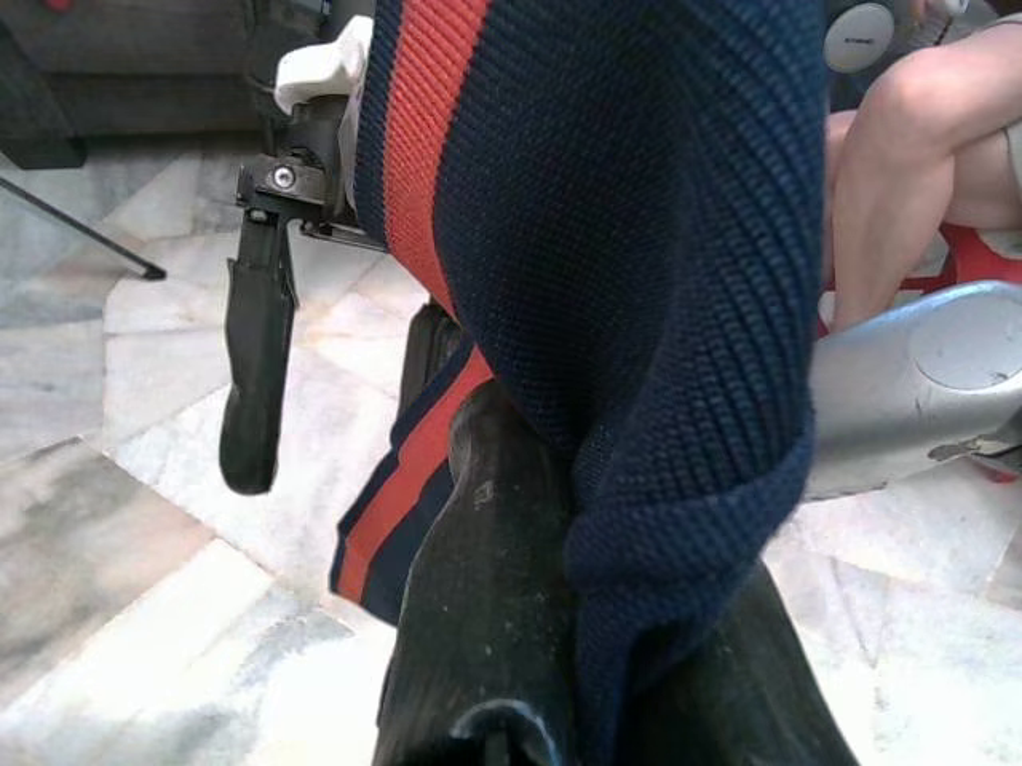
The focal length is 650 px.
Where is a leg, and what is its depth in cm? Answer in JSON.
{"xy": [942, 99], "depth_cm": 66.1}
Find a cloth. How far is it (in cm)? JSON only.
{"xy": [591, 171], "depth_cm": 6.0}
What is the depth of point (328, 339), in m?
1.121
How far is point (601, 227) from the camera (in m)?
0.061
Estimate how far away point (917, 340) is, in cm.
30.8
